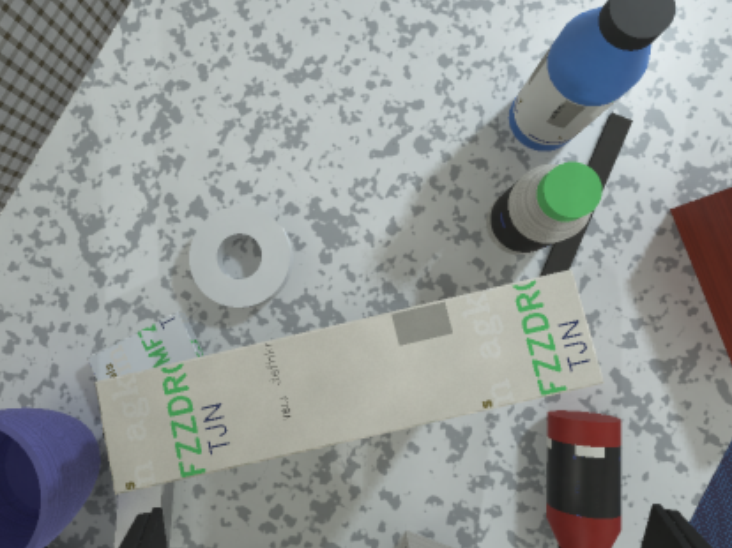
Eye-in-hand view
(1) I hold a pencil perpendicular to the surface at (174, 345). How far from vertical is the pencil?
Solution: 0°
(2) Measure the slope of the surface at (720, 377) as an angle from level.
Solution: 0°
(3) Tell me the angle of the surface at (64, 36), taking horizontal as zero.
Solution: 90°
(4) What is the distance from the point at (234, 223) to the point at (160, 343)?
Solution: 0.10m
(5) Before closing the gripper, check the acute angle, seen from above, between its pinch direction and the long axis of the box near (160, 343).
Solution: 27°
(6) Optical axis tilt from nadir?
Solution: 4°
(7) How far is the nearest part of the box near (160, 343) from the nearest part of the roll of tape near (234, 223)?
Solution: 0.02m
